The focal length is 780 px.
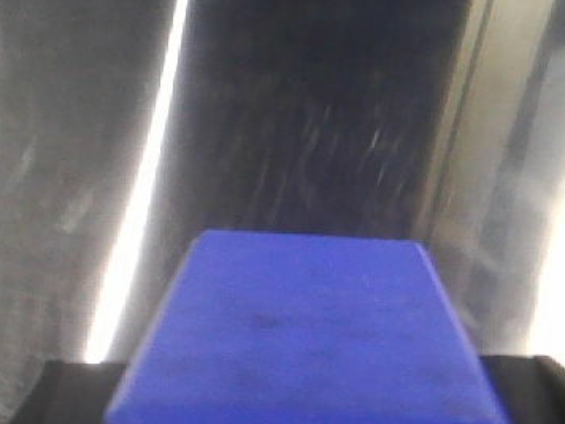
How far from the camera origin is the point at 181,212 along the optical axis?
1.005ft

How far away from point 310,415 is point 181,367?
0.018m

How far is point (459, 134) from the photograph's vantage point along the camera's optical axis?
1.060ft

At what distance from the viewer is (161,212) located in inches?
12.06

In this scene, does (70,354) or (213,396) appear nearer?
(213,396)

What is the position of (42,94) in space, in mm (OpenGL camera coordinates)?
(-100, 49, -330)

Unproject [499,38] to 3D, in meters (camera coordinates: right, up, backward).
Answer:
(0.095, 0.076, -0.345)

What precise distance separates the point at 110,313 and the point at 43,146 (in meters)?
0.077

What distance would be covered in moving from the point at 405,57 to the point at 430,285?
0.824 feet

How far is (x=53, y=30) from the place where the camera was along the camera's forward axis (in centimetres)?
34.5

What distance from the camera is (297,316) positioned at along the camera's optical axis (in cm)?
9.9

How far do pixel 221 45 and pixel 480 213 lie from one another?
0.447 feet

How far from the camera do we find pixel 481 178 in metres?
0.297

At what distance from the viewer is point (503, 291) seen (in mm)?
260

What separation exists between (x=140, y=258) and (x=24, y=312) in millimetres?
45

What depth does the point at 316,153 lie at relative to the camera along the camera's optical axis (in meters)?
0.319

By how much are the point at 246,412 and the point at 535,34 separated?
0.310m

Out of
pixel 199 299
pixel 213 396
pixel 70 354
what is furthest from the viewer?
pixel 70 354

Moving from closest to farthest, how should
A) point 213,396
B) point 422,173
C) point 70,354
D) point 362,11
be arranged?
1. point 213,396
2. point 70,354
3. point 422,173
4. point 362,11

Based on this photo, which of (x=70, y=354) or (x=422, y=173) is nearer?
(x=70, y=354)

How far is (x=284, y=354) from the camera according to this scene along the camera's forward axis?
8.9 centimetres

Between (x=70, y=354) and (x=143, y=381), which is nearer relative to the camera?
(x=143, y=381)

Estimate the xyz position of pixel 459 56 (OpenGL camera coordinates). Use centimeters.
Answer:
(7.7, 6.8, -34.1)
